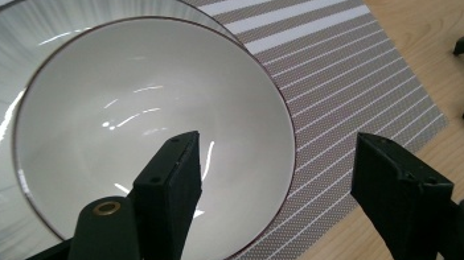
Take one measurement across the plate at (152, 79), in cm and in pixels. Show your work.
Real span ≈ 16.1 cm
Opposite edges: (28, 88), (286, 195)
Apparent span = sqrt((286 - 28)^2 + (195 - 88)^2) = 279 px
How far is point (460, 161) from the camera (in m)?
0.297
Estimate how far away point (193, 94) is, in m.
0.203
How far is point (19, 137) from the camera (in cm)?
15.6
